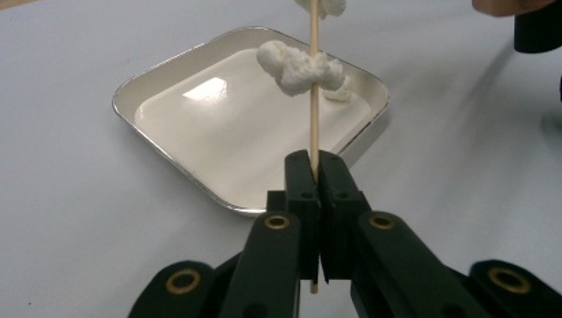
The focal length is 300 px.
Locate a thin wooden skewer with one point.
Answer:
(314, 109)

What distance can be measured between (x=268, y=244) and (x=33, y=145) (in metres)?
0.20

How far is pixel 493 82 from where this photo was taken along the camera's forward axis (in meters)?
0.25

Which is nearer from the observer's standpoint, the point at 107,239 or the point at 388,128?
the point at 107,239

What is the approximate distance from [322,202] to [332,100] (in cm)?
15.3

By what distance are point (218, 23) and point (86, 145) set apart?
185 millimetres

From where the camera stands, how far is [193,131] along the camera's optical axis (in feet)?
0.66

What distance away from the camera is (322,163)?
9.4 centimetres

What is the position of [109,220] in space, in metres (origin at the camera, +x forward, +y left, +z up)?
(0.158, 0.092, -0.033)

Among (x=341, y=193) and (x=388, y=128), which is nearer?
(x=341, y=193)

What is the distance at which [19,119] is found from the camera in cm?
20.5

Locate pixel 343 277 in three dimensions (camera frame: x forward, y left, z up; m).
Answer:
(0.077, -0.016, -0.031)

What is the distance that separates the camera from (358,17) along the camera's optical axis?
32.8 centimetres

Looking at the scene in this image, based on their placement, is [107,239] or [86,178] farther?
[86,178]

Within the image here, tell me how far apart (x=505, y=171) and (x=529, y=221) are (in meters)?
0.04

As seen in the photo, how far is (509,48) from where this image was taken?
0.29 meters

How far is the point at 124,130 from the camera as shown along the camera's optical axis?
7.95 inches

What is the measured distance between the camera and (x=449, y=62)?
272 mm

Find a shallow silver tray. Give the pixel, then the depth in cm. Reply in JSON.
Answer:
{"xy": [128, 97], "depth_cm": 20.5}
